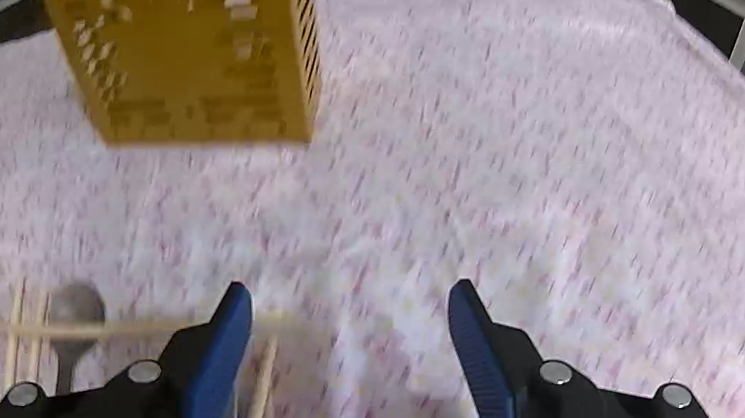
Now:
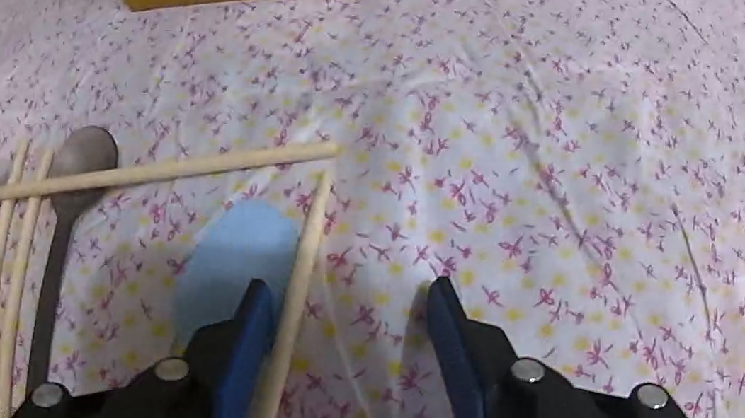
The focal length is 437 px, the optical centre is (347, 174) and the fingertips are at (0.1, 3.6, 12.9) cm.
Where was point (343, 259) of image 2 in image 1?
[286, 410]
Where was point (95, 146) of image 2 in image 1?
[84, 302]
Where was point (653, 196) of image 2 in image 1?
[558, 346]
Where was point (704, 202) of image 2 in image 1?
[613, 342]
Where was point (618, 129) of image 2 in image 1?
[533, 284]
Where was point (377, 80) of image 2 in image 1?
[318, 249]
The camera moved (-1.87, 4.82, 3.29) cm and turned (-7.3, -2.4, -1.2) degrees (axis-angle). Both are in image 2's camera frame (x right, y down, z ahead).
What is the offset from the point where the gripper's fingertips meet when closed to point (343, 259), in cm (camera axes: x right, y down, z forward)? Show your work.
Same point in image 1: (286, 410)
Lens distortion: too large to triangulate
Depth: about 13.6 cm
Right of the camera = (x - centre x) * depth / focal length = (343 - 347) * 13.6 / 437 = -0.1 cm
Down from the camera = (y - centre y) * depth / focal length = (259 - 174) * 13.6 / 437 = 2.6 cm
Offset = (right, down, depth) - fingertips = (-0.1, 2.6, 13.6) - (0.1, 3.6, 12.9) = (-0.2, -1.0, 0.7) cm
Would the fingertips close on that exact spot? maybe
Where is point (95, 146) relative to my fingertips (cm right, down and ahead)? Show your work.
Same point in image 1: (84, 302)
Lens distortion: too large to triangulate
Depth: about 16.1 cm
Right of the camera: about -10.6 cm
Down from the camera: about -1.1 cm
Offset = (right, down, depth) - fingertips = (-10.6, -1.1, 16.1) - (0.1, 3.6, 12.9) = (-10.7, -4.7, 3.2) cm
Would the fingertips close on that exact spot? no
